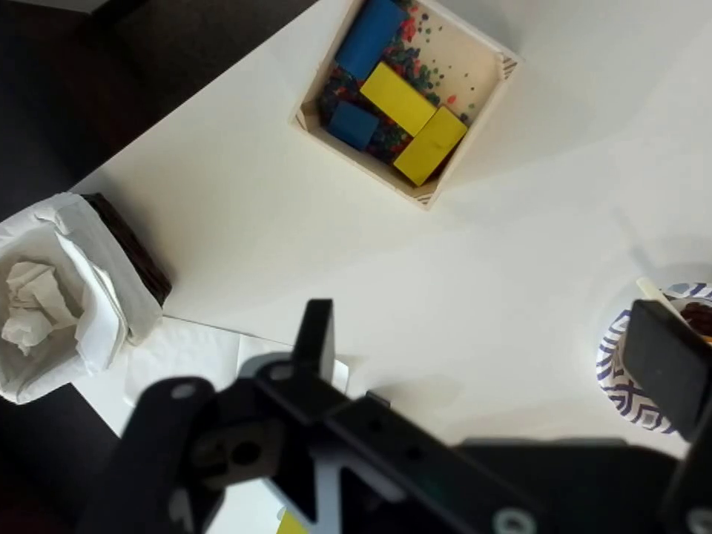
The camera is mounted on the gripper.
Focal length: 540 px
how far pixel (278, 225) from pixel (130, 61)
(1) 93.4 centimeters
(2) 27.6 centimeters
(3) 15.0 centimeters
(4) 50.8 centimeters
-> (1) 93.4 centimeters
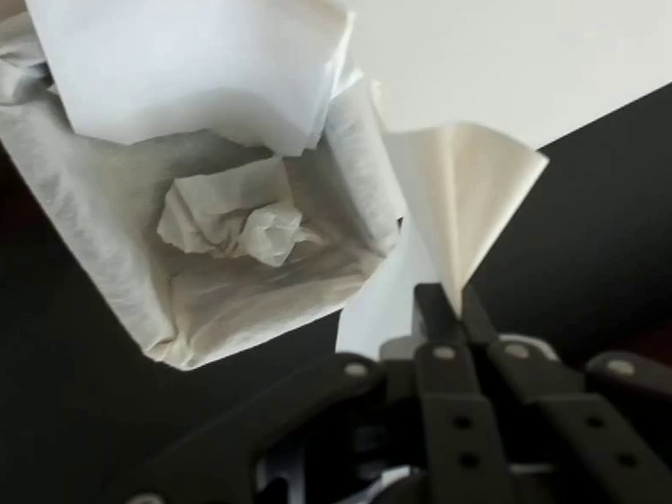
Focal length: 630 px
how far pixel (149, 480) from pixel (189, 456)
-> 0.7 centimeters.
